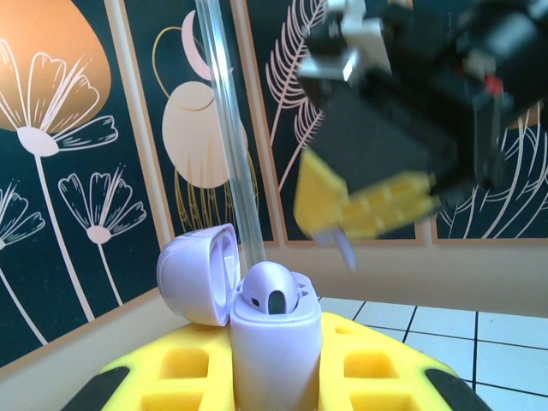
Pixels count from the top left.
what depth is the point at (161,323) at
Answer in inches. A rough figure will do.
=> roughly 26 in
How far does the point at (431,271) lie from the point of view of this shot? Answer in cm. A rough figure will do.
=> roughly 69 cm
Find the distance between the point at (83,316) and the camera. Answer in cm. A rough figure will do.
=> roughly 55 cm
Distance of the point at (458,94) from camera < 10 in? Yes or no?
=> yes
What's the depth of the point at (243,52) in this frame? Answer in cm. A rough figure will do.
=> roughly 81 cm
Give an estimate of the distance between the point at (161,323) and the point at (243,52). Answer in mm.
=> roughly 638 mm
